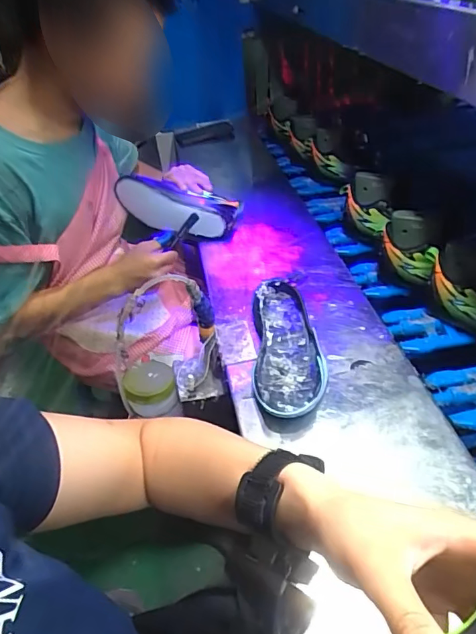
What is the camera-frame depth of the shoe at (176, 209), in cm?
90.1
